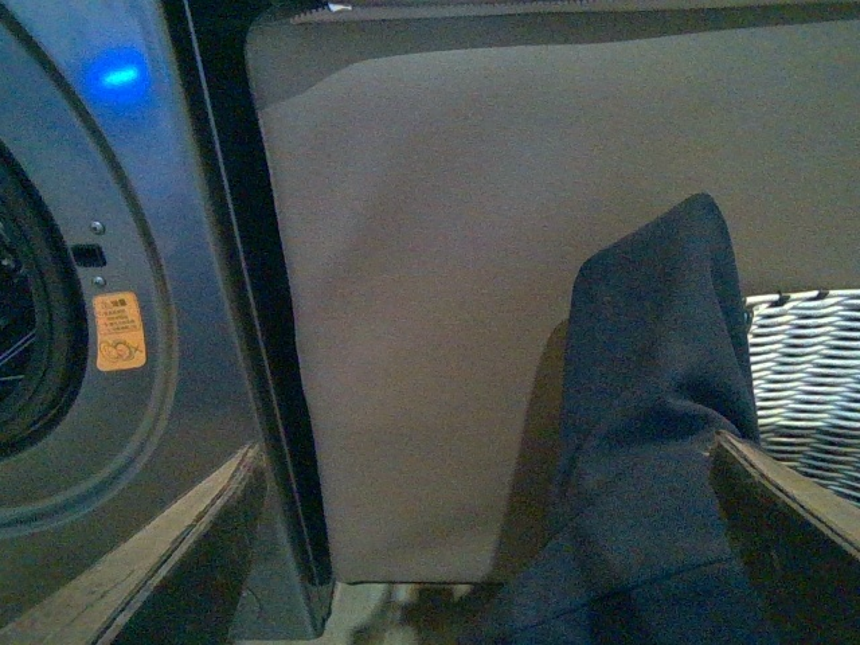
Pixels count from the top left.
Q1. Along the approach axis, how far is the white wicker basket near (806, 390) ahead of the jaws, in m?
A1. About 0.250 metres, forward only.

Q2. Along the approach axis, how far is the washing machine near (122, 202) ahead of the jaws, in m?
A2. About 0.251 metres, forward only.

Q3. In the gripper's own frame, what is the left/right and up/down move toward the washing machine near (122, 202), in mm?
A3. To center the washing machine near (122, 202) on the tool axis, the gripper moves 201 millimetres left and 28 millimetres down.

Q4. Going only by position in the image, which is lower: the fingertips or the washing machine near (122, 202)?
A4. The fingertips are lower in the image.

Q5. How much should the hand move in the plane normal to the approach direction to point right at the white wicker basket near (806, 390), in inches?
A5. The alignment correction needed for the white wicker basket near (806, 390) in the gripper's frame is 10.9 inches right and 6.8 inches down.

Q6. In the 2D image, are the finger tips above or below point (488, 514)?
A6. The finger tips appear above point (488, 514) in the 2D image.

